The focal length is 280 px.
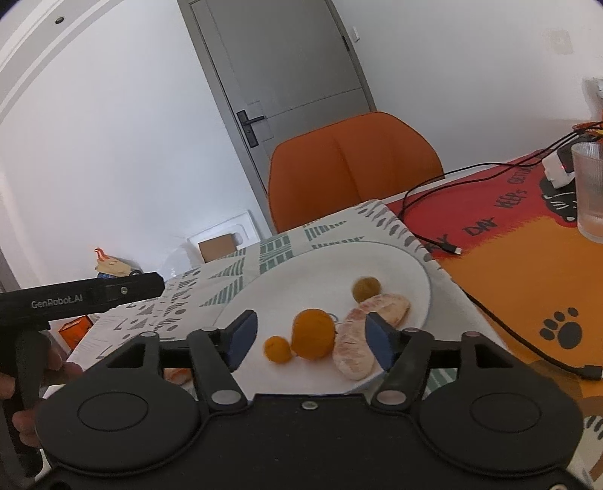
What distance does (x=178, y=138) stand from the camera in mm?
1501

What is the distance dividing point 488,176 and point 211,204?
1.572 meters

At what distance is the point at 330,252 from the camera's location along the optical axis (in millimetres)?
321

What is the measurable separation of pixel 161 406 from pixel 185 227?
1.850m

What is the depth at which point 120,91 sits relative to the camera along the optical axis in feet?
4.305

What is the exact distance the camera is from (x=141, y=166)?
153.1 centimetres

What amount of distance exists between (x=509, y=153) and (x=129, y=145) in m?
1.986

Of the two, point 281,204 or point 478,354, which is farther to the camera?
point 281,204

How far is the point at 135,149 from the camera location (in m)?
1.483

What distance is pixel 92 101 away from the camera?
1.293 metres

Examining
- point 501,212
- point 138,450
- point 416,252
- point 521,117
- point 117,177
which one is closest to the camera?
point 138,450

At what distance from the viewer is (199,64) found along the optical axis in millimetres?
1335

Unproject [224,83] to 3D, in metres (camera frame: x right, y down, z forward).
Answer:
(-0.504, -0.978, 1.401)

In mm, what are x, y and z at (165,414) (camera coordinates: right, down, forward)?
(-30, 35, 46)

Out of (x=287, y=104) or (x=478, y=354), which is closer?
(x=478, y=354)

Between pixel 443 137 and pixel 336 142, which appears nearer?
pixel 336 142

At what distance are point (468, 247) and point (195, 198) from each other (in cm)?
166.6

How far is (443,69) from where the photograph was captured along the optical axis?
2.498 feet

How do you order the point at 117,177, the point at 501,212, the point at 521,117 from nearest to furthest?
1. the point at 501,212
2. the point at 521,117
3. the point at 117,177

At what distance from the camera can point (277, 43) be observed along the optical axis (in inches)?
52.70

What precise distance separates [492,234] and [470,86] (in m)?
0.690

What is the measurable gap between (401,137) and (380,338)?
2.368 ft

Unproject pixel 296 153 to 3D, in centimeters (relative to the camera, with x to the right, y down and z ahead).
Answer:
(-3.5, -26.1, 74.0)
